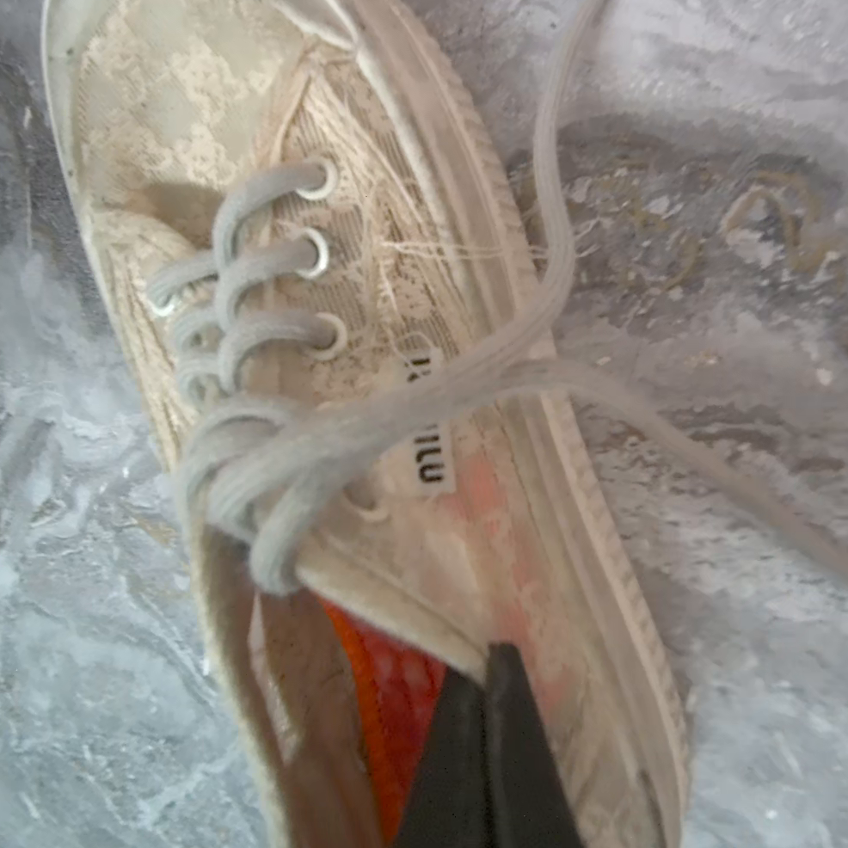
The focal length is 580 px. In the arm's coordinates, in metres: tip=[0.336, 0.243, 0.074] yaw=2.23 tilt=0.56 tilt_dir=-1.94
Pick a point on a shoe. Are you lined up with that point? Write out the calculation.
Shoe: pixel (232, 111)
Going straight down, the gripper lands at: (560, 560)
Gap right in the picture ≈ -0.067 m
Gap up in the picture ≈ 0.101 m
Picture right, in the arm's axes = (cos(yaw), sin(yaw)) = (cos(2.23), sin(2.23)) = (-0.612, 0.790)
Picture up, in the arm's axes = (-sin(yaw), cos(yaw)) = (-0.790, -0.612)
Move = gap right × picture right + gap up × picture up = -0.067 × (-0.612, 0.790) + 0.101 × (-0.790, -0.612) = (-0.039, -0.115) m
New position = tip + move = (0.336, 0.243) + (-0.039, -0.115) = (0.297, 0.128) m
Distance to move = √((-0.039)² + (-0.115)²) = 0.121 m
Lined up (within 0.02 m)? 0.121 ≥ 0.02, so no
